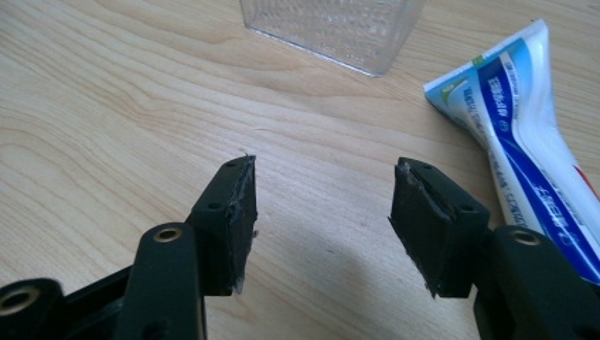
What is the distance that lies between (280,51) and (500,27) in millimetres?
152

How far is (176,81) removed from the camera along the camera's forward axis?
17.7 centimetres

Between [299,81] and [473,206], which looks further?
[299,81]

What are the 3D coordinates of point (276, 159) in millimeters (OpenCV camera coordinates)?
(-11, -6, 152)

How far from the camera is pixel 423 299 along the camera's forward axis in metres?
0.12

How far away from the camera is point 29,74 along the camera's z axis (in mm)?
179

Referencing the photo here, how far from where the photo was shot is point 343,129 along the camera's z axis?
16.2 cm

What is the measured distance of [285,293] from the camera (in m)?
0.12

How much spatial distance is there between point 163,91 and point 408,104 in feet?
0.45

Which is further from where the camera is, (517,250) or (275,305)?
(275,305)

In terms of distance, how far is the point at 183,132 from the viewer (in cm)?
15.9

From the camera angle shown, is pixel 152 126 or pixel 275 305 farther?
pixel 152 126

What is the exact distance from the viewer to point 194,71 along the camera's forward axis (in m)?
0.18

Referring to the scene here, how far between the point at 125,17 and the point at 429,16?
209 mm

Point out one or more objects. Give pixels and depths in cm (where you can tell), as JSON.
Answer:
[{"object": "clear plastic box", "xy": [333, 27]}, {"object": "toothpaste tube", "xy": [528, 133], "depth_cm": 12.8}]

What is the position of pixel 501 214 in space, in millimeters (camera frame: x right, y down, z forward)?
(93, 20, 140)

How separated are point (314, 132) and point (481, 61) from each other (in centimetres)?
9.2

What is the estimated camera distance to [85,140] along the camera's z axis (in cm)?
15.5
